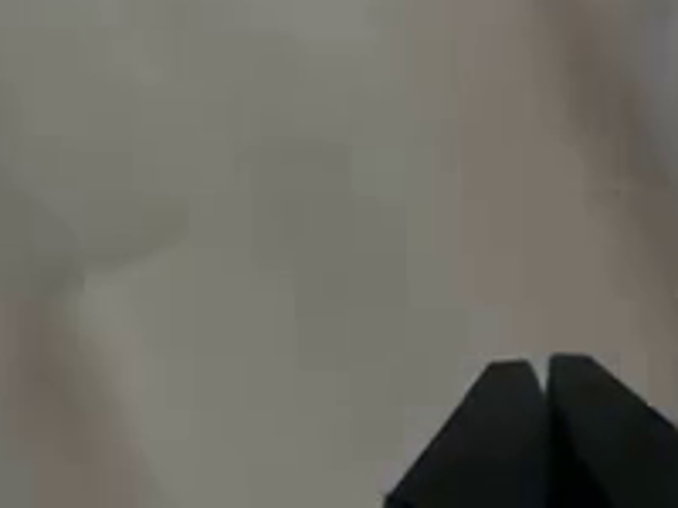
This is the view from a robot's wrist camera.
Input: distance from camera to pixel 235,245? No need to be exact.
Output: 25 centimeters
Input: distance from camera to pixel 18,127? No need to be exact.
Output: 25 centimeters
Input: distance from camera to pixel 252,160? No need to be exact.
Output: 25 centimeters
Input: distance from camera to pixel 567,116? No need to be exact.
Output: 25 centimeters
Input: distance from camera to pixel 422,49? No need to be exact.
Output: 24 centimeters
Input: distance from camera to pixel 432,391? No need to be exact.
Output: 25 centimeters
